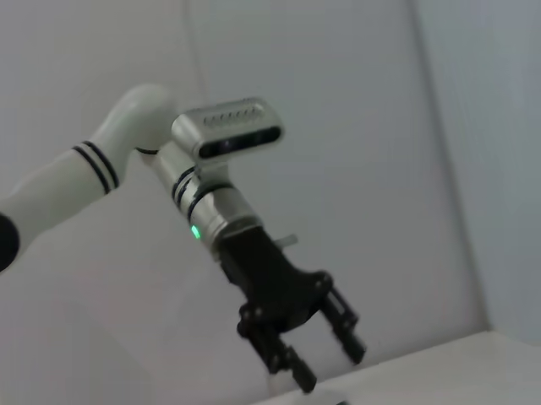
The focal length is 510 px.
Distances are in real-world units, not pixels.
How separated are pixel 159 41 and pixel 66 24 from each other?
13.0cm

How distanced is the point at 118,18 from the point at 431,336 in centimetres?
69.2

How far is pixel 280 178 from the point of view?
79.6cm

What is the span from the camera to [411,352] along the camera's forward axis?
848 mm

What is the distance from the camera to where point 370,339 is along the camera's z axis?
833mm

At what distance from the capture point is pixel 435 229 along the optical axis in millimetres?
839

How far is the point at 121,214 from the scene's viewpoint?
76.4 centimetres

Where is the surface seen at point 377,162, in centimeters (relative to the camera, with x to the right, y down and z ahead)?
(16.1, -6.6, 81.8)

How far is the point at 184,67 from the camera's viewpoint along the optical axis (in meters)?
0.763

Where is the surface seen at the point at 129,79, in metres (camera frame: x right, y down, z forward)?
(-0.214, -0.181, 0.752)

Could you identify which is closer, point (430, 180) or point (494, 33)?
point (494, 33)

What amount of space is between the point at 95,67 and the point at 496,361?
726 millimetres

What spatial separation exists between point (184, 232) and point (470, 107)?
46.2 cm

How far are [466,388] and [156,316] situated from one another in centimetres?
45.0

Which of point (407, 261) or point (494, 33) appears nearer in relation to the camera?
point (494, 33)

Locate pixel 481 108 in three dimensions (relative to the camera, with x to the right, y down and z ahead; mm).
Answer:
(289, -135, 729)

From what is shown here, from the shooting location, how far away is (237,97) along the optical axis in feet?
2.552

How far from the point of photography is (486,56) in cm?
68.8

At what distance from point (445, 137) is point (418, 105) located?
0.068m

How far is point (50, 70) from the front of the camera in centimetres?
73.5
